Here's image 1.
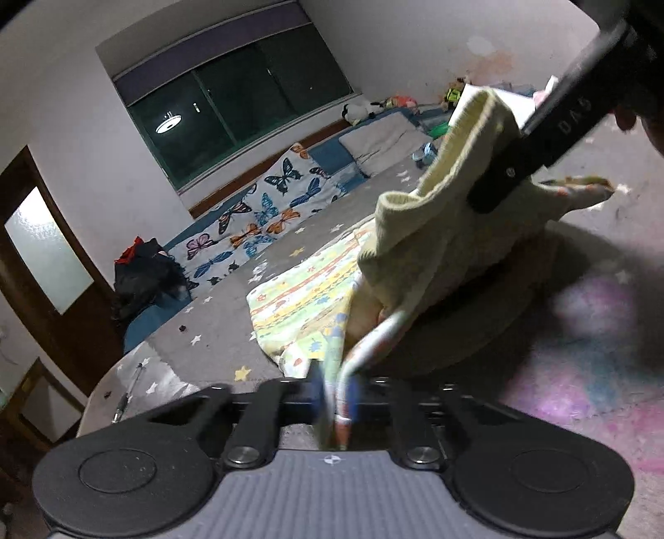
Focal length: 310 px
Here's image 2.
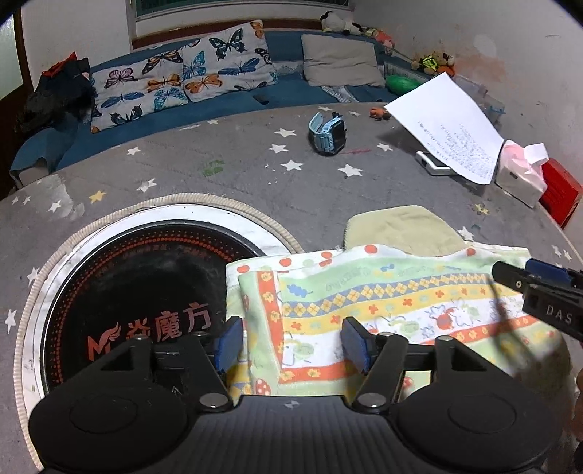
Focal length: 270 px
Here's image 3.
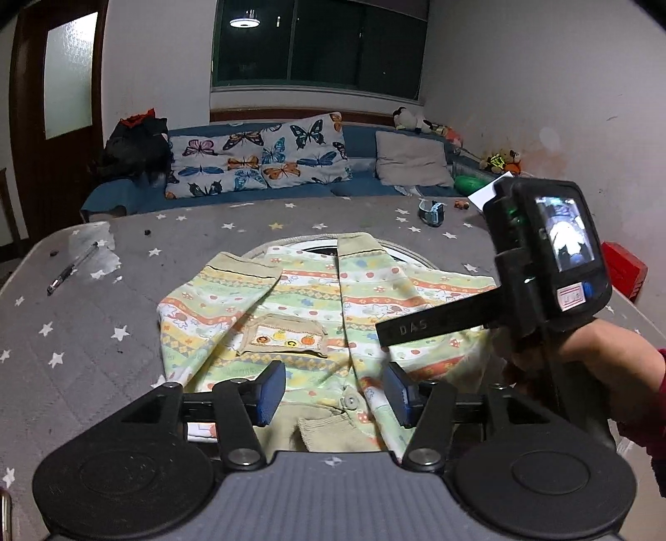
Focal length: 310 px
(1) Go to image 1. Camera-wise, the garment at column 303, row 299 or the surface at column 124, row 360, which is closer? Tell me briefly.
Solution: Looks like the garment at column 303, row 299.
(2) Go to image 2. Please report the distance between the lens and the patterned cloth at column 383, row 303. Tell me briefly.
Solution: Its depth is about 0.6 feet.
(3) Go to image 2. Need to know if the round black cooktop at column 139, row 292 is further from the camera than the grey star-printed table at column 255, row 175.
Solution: Nope
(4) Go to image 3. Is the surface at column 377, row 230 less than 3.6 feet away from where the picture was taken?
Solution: Yep
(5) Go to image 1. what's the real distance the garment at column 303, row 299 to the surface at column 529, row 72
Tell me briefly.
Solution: Close to 6.8 feet.
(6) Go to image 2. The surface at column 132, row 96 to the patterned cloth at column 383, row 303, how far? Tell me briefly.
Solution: Approximately 5.5 feet.
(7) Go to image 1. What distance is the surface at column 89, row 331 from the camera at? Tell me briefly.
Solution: Close to 6.1 feet.
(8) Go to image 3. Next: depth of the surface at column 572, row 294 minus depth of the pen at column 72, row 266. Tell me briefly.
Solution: My estimate is -0.8 feet.
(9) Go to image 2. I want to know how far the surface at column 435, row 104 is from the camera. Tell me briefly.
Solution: I'd say 1.2 feet.
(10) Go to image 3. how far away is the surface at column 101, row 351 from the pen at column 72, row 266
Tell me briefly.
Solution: I'd say 0.7 feet.
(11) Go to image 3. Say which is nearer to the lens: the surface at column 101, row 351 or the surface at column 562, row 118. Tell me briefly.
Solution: The surface at column 101, row 351 is the nearer one.
